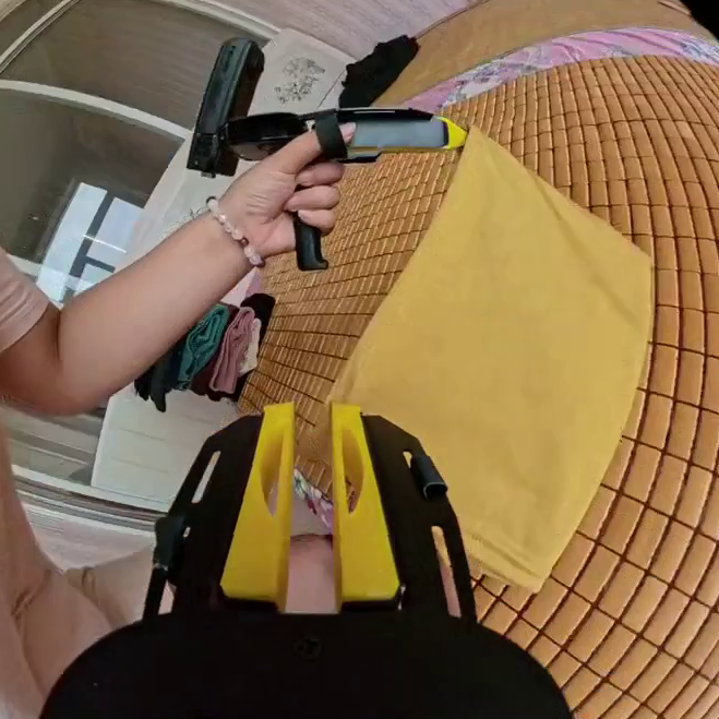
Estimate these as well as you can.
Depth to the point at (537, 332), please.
About 26.9 centimeters from the camera.
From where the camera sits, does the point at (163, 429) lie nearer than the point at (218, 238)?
no
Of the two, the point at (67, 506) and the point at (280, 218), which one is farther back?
The point at (67, 506), I'd say.
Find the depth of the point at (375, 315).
Roughly 45.7 centimeters.
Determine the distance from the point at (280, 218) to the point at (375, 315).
Roughly 23.0 centimeters.
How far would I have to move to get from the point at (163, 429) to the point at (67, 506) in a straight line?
~65.1 centimeters
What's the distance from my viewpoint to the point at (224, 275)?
Estimated at 24.6 centimeters.
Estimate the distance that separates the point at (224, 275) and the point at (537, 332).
I'd say 28.8 centimeters.
